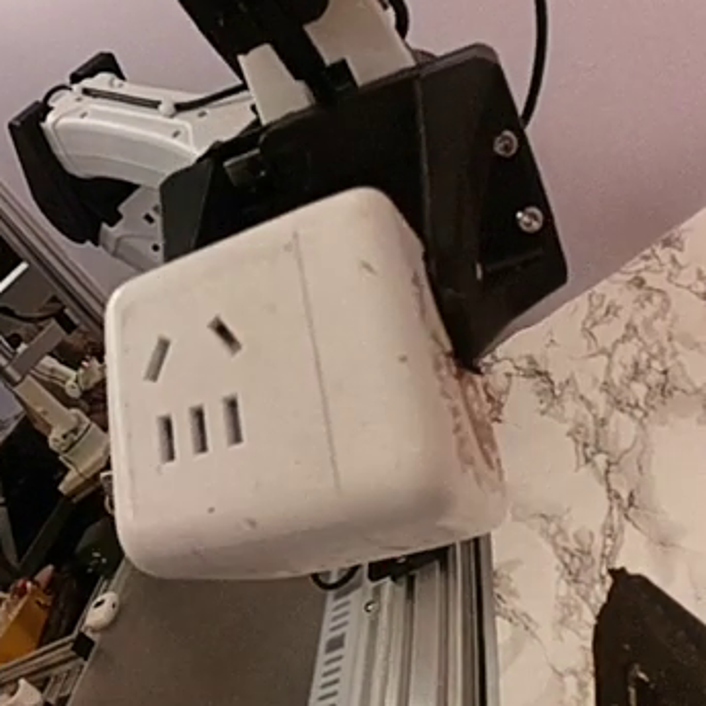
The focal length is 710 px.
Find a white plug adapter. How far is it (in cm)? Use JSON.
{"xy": [303, 430], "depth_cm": 10.3}
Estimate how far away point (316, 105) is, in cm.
19.7
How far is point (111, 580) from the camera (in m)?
0.891
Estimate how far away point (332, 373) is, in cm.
10.4
